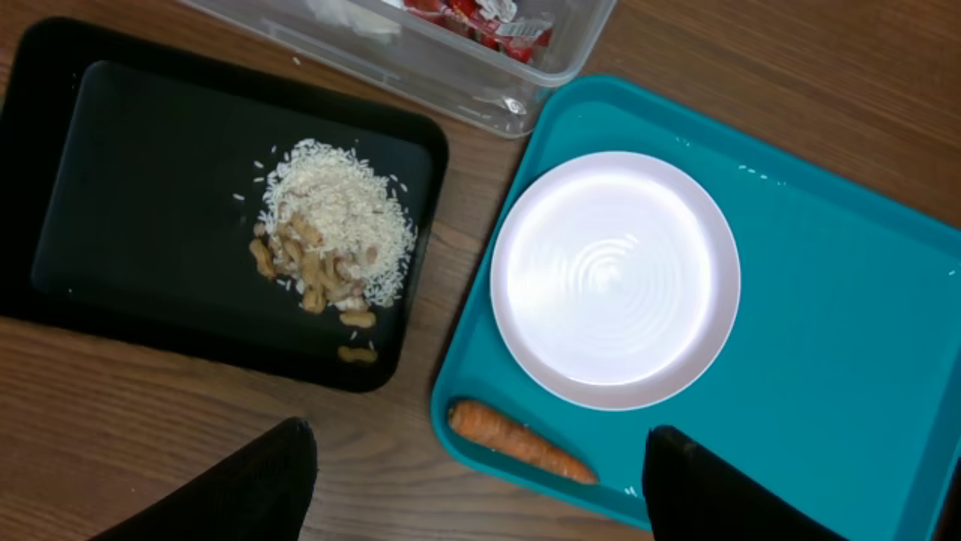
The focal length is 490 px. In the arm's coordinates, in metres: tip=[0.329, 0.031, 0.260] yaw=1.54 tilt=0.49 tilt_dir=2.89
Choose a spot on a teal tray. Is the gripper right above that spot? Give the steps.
Teal tray: pixel (822, 404)
Going straight down, the gripper lands at: (437, 323)
Offset right in the image ~ 0.311 m
Offset up in the image ~ -0.065 m
Image right, in the arm's axes = (cos(yaw), sin(yaw)) = (cos(1.54), sin(1.54)) = (0.031, 1.000)
Image up, in the arm's axes = (-sin(yaw), cos(yaw)) = (-1.000, 0.031)
Move = offset right * image right + offset up * image up = 0.311 * (0.031, 1.000) + (-0.065) * (-1.000, 0.031) = (0.075, 0.309) m
Goal = tip + move = (0.329, 0.031) + (0.075, 0.309) = (0.404, 0.340) m
Length of the move = sqrt(0.075**2 + 0.309**2) = 0.318 m
Lined up (within 0.02 m)? 0.318 >= 0.02, so no
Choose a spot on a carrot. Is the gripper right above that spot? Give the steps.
Carrot: pixel (475, 421)
Going straight down, the gripper lands at: (437, 323)
Offset right in the image ~ 0.026 m
Offset up in the image ~ -0.065 m
Image right, in the arm's axes = (cos(yaw), sin(yaw)) = (cos(1.54), sin(1.54)) = (0.031, 1.000)
Image up, in the arm's axes = (-sin(yaw), cos(yaw)) = (-1.000, 0.031)
Move = offset right * image right + offset up * image up = 0.026 * (0.031, 1.000) + (-0.065) * (-1.000, 0.031) = (0.066, 0.024) m
Goal = tip + move = (0.329, 0.031) + (0.066, 0.024) = (0.395, 0.055) m
Length of the move = sqrt(0.066**2 + 0.024**2) = 0.070 m
Lined up (within 0.02 m)? 0.070 >= 0.02, so no
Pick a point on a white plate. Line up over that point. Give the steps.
White plate: pixel (616, 271)
Going straight down, the gripper lands at: (437, 323)
Offset right in the image ~ 0.134 m
Offset up in the image ~ 0.040 m
Image right, in the arm's axes = (cos(yaw), sin(yaw)) = (cos(1.54), sin(1.54)) = (0.031, 1.000)
Image up, in the arm's axes = (-sin(yaw), cos(yaw)) = (-1.000, 0.031)
Move = offset right * image right + offset up * image up = 0.134 * (0.031, 1.000) + 0.040 * (-1.000, 0.031) = (-0.036, 0.135) m
Goal = tip + move = (0.329, 0.031) + (-0.036, 0.135) = (0.293, 0.166) m
Length of the move = sqrt((-0.036)**2 + 0.135**2) = 0.140 m
Lined up before moving (within 0.02 m)? 0.140 >= 0.02, so no
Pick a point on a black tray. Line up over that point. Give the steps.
Black tray: pixel (141, 122)
Going straight down, the gripper lands at: (437, 323)
Offset right in the image ~ -0.210 m
Offset up in the image ~ 0.139 m
Image right, in the arm's axes = (cos(yaw), sin(yaw)) = (cos(1.54), sin(1.54)) = (0.031, 1.000)
Image up, in the arm's axes = (-sin(yaw), cos(yaw)) = (-1.000, 0.031)
Move = offset right * image right + offset up * image up = -0.210 * (0.031, 1.000) + 0.139 * (-1.000, 0.031) = (-0.146, -0.206) m
Goal = tip + move = (0.329, 0.031) + (-0.146, -0.206) = (0.183, -0.175) m
Length of the move = sqrt((-0.146)**2 + (-0.206)**2) = 0.252 m
Lined up before moving (within 0.02 m)? 0.252 >= 0.02, so no
